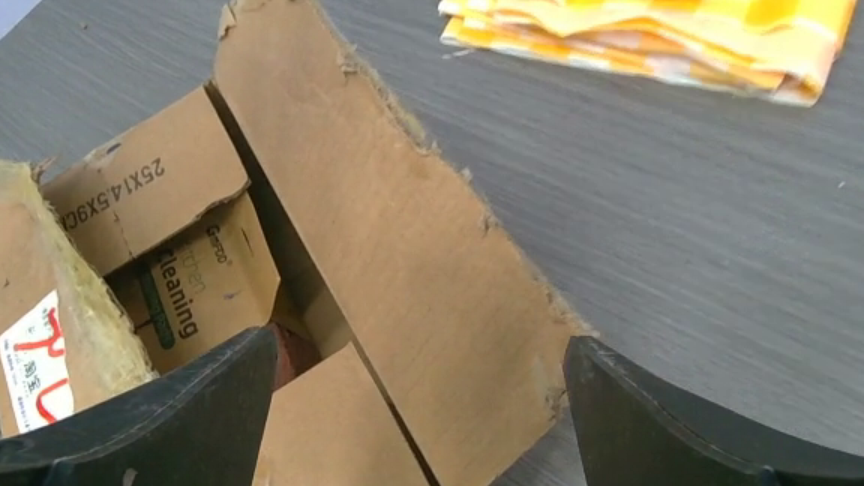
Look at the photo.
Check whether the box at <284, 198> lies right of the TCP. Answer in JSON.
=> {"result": false}
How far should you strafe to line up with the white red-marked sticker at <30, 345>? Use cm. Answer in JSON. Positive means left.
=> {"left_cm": 16.8}
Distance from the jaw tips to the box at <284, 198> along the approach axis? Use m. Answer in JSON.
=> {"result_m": 0.105}
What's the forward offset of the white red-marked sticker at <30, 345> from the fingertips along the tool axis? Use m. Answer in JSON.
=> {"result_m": 0.056}
